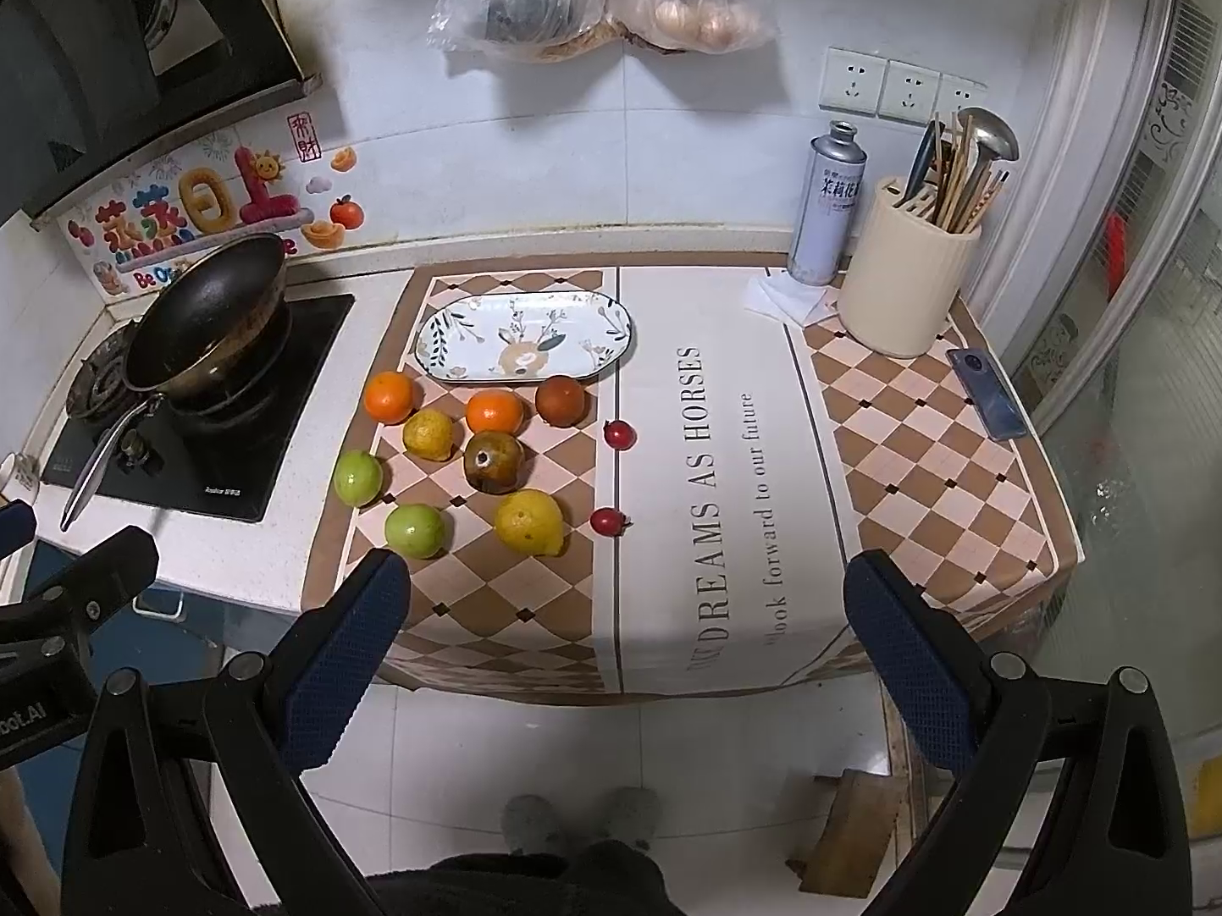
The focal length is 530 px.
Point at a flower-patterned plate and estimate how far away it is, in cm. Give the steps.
Position in the image: (491, 338)
Edges: (416, 343), (631, 332)
Span in pixels = √((631 − 416)² + (343 − 332)²) = 215 px
True span ≈ 27.8 cm
Distance = focal length × true span ÷ span in pixels = 530 × 27.8 ÷ 215 = 68.5 cm
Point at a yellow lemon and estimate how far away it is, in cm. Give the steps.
Position in the image: (528, 521)
Edges: (494, 522), (563, 522)
Span in pixels = 563 − 494 = 69 px
True span ≈ 6.2 cm
Distance = focal length × true span ÷ span in pixels = 530 × 6.2 ÷ 69 = 47.6 cm
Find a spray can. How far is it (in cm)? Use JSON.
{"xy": [830, 196], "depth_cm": 61.6}
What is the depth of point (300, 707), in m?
0.06
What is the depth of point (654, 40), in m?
0.47
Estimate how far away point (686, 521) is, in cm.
50.6
